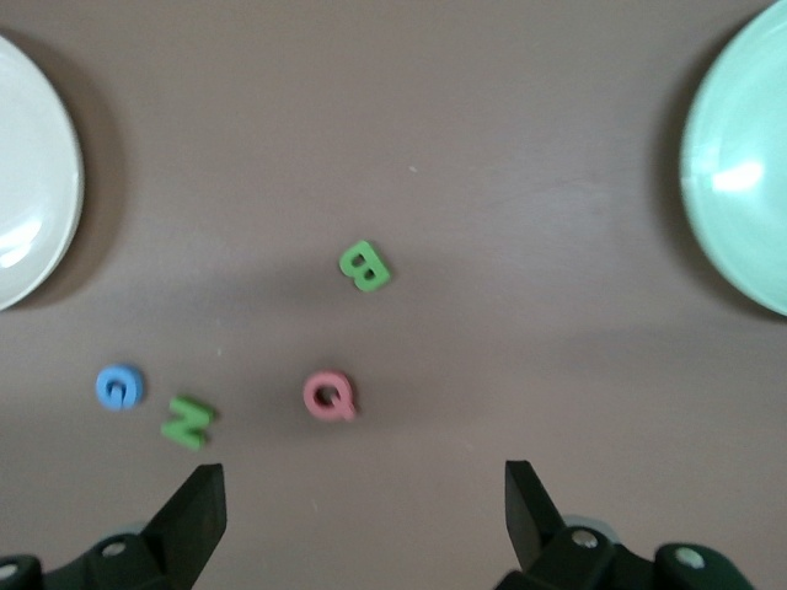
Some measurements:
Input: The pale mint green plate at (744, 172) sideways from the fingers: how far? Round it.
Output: 22 cm to the right.
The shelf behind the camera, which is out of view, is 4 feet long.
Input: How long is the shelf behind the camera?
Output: 4 feet
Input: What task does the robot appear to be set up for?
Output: Picking up or sorting toy letters
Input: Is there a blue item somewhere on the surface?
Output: Yes, there is.
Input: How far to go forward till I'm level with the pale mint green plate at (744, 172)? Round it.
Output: Roughly 13 cm.
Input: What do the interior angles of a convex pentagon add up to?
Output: They add up to 540 degrees.
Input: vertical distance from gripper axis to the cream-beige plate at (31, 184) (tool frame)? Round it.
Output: 12 cm up.
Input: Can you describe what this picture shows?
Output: Four small colorful letters lie on a plain grayish-brown surface between a white dish and a mint green one, with two black gripper fingers at the bottom edge.
